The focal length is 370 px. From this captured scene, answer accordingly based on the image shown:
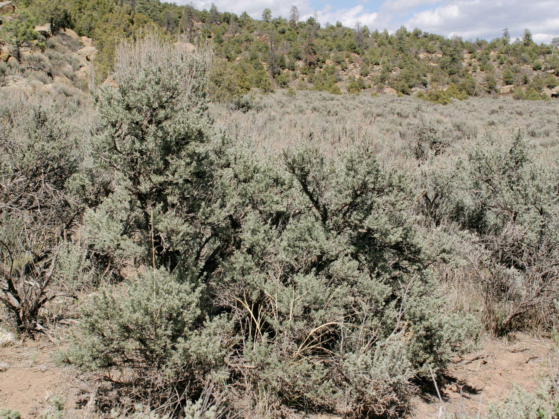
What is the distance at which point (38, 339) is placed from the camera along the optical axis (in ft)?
13.2

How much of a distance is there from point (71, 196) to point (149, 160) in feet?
9.80

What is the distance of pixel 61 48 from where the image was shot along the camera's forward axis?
90.3 feet

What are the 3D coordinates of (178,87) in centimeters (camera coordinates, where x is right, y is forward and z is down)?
(-93, 356, -114)

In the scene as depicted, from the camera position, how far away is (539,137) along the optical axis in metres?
14.9

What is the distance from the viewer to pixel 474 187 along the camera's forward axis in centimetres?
657

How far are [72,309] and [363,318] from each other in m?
3.31

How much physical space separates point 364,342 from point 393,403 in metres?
0.56

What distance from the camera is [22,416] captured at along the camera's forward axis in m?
2.89

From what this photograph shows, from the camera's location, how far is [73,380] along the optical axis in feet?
11.1

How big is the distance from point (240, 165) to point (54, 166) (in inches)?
142

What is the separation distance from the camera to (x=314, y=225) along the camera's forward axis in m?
3.76

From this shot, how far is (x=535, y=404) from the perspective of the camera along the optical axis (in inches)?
87.2

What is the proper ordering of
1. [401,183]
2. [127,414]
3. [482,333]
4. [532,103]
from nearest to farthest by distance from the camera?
[127,414] → [401,183] → [482,333] → [532,103]

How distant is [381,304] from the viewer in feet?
11.9

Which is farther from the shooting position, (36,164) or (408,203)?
(36,164)

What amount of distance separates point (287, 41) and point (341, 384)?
158 feet

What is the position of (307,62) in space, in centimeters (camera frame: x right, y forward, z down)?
(321, 4244, -1663)

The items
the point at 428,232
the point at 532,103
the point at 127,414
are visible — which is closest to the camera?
the point at 127,414

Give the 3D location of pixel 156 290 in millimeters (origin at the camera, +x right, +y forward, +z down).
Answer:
(-1034, 3221, 684)

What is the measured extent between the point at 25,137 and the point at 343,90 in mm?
32756

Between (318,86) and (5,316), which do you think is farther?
(318,86)

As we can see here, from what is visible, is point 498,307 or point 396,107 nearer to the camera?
point 498,307
